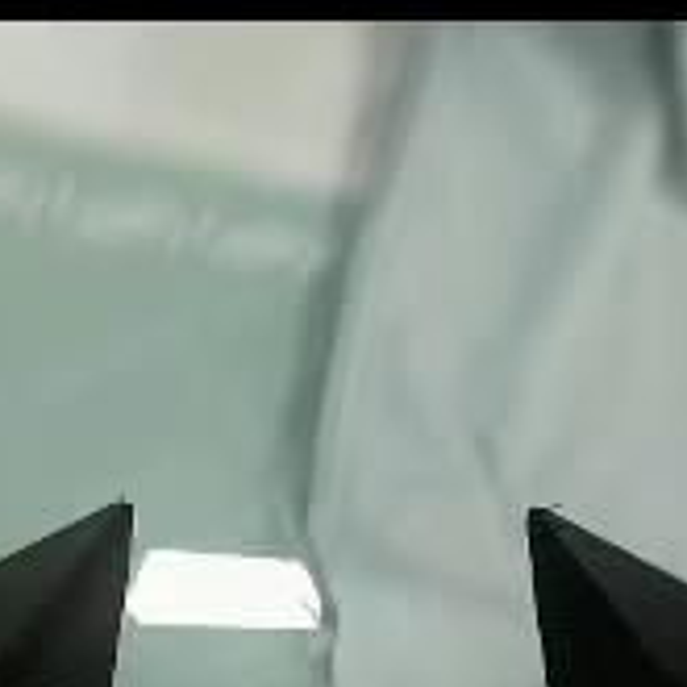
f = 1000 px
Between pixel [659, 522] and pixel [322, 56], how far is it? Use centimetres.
23.0

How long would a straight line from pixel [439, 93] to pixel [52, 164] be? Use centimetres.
10.4

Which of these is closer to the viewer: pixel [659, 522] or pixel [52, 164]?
pixel [52, 164]

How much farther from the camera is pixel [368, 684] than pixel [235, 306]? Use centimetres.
7.8

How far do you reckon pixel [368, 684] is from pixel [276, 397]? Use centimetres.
12.3

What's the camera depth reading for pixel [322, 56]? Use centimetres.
25.1

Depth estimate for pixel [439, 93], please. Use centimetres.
27.0

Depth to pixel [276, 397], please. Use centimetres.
28.0

